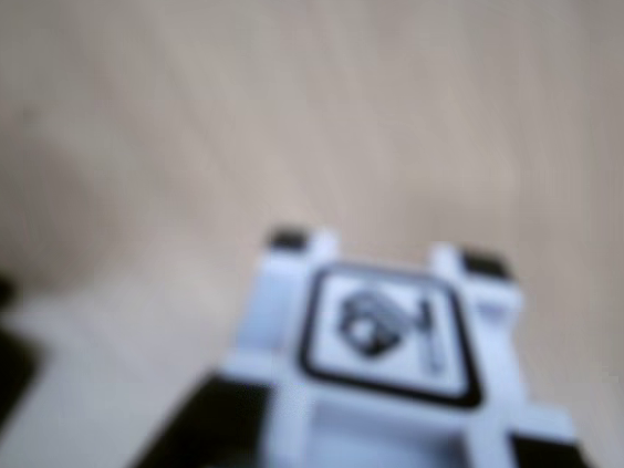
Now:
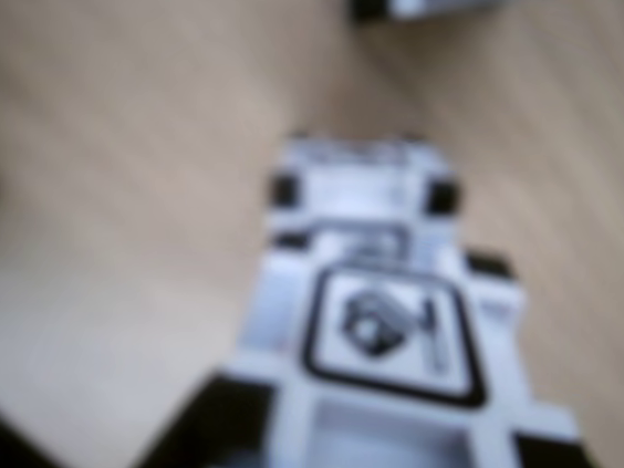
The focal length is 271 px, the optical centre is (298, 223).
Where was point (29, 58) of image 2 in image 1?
out of view
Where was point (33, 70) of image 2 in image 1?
out of view
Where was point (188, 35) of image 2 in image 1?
out of view
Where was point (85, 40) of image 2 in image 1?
out of view
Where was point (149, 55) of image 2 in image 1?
out of view
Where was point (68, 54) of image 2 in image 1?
out of view
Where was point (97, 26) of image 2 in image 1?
out of view
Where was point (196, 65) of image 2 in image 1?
out of view
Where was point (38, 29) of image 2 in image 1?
out of view
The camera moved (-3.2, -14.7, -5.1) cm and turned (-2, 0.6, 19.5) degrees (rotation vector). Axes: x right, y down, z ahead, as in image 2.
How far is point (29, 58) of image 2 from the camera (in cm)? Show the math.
Match in image 1: out of view, so can't triangulate
Depth: about 10.1 cm
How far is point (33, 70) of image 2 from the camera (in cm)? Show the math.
Match in image 1: out of view, so can't triangulate
Depth: about 10.3 cm
